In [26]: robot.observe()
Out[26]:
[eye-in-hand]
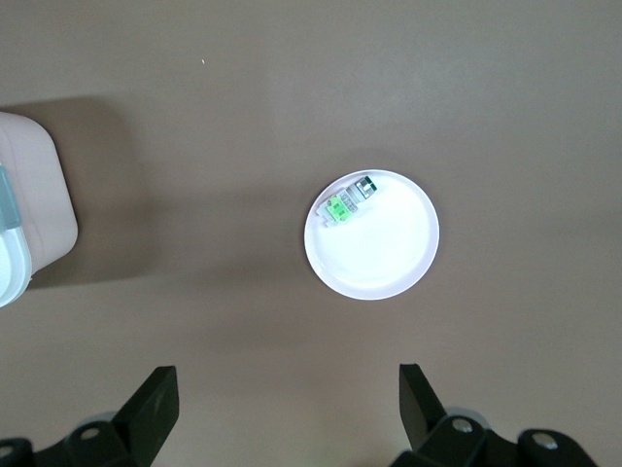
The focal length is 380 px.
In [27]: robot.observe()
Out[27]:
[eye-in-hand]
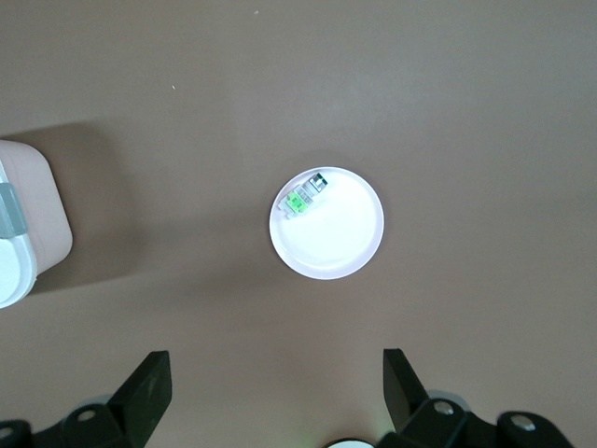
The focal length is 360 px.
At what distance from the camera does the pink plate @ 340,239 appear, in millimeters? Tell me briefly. 602 mm, roughly.
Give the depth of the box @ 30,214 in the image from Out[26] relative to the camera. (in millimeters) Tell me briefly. Maybe 427 mm.
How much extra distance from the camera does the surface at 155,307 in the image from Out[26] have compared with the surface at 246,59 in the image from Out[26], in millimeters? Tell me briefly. 88 mm, approximately.
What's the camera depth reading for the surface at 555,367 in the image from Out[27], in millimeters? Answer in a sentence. It's about 666 mm away.
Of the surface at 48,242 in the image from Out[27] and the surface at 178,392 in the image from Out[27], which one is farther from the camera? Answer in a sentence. The surface at 178,392 in the image from Out[27] is the farther one.
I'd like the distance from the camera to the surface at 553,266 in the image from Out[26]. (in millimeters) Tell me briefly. About 540 mm from the camera.
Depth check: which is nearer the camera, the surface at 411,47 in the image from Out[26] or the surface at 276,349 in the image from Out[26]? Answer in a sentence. Pretty sure it's the surface at 411,47 in the image from Out[26].
